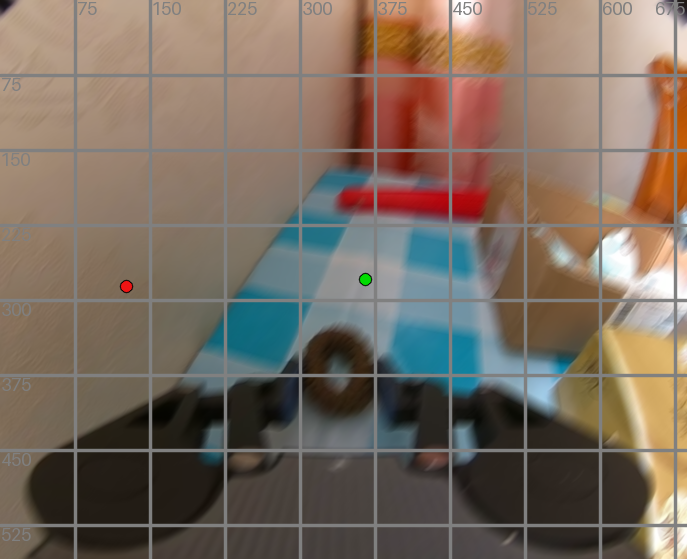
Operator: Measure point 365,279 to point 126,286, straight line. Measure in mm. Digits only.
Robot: 159
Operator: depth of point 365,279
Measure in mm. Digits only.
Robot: 230
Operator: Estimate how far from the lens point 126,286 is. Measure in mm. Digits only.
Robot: 115
